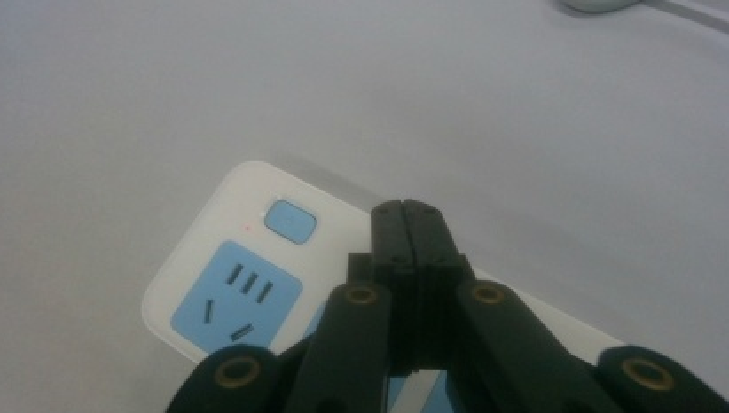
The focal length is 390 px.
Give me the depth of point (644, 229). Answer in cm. 15.5 cm
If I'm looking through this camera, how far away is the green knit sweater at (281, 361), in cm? Green knit sweater not found
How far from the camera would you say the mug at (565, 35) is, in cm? No mug in this image
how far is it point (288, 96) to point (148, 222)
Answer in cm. 8.7 cm
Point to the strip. (213, 259)
